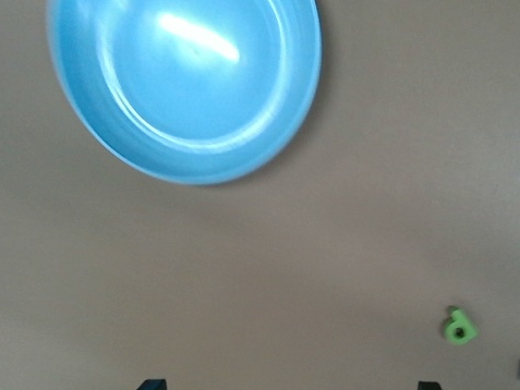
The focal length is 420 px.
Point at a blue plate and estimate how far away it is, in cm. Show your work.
Position in the image: (190, 74)
Endpoints: (60, 81), (316, 81)
Size in the image = 316 - 60 = 256 px
Physical size ≈ 19.2 cm
Depth = focal length · physical size / size in the image = 420 · 19.2 / 256 = 31.5 cm
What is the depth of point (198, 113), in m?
0.336
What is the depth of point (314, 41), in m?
0.303
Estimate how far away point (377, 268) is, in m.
0.370
